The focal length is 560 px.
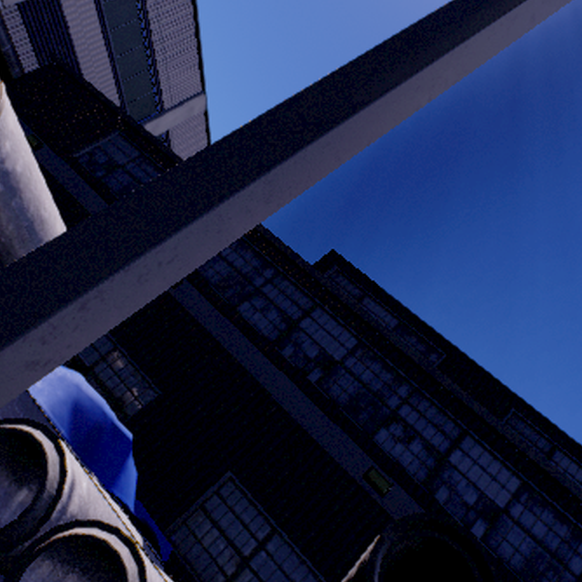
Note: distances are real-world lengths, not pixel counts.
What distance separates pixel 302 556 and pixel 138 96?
66.2 ft

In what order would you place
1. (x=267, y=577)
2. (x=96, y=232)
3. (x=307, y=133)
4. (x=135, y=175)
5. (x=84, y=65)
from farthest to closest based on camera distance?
1. (x=84, y=65)
2. (x=135, y=175)
3. (x=267, y=577)
4. (x=307, y=133)
5. (x=96, y=232)

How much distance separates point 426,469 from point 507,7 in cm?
983

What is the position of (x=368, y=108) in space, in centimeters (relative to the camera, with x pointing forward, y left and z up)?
(152, -21, 51)

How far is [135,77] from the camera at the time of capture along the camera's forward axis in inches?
896

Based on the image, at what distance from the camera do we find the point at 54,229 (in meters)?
8.47

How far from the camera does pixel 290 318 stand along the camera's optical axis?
1215 cm

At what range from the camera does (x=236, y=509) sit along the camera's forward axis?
32.9ft

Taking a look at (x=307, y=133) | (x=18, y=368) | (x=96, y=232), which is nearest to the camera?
(x=18, y=368)

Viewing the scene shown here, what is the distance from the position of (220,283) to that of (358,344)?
3.33 metres

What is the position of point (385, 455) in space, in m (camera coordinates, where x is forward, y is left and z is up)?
(10.50, -1.72, -2.94)

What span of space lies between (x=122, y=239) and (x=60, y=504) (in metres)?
3.98

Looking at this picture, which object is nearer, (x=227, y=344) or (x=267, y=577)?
(x=267, y=577)

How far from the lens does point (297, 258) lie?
499 inches

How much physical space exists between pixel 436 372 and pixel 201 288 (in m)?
5.23

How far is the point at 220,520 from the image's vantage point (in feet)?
32.6

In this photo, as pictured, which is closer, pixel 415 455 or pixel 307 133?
pixel 307 133

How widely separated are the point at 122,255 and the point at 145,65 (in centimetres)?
2427

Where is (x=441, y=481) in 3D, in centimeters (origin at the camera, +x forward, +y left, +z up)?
(1044, -270, -338)

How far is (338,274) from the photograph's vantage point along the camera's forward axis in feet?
54.1

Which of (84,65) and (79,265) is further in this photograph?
(84,65)

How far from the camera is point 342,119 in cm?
147

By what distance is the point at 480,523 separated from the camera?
10.1 meters
